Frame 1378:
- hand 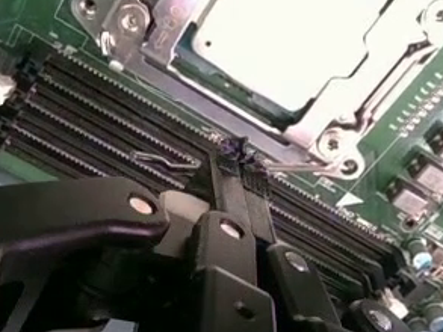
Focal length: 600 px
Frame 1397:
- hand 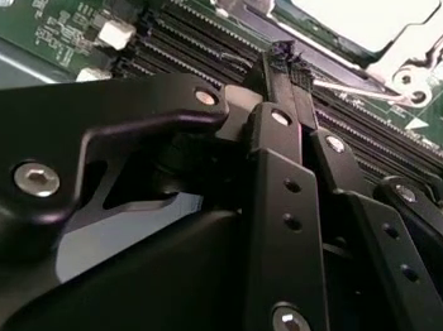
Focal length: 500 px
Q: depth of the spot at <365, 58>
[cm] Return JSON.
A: {"result_cm": 17}
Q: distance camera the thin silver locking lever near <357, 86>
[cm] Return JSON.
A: {"result_cm": 18}
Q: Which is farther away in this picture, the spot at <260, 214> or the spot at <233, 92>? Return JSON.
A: {"result": "spot at <233, 92>"}
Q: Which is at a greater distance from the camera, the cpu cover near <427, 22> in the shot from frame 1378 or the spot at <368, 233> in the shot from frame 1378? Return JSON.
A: {"result": "spot at <368, 233> in the shot from frame 1378"}
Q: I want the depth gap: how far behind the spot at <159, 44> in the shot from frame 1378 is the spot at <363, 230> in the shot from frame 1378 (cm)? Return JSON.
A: {"result_cm": 4}
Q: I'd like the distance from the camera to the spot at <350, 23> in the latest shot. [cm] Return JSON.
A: {"result_cm": 16}
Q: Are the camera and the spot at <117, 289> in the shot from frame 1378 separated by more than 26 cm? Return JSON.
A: {"result": false}
